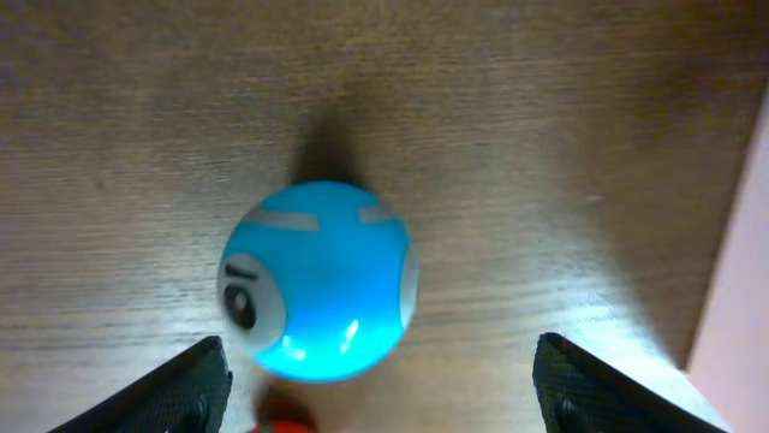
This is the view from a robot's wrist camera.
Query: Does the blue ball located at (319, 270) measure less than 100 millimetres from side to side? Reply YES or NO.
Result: YES
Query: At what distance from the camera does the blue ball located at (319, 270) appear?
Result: The z-distance from the camera to the blue ball located at (319, 270) is 10.0 centimetres.
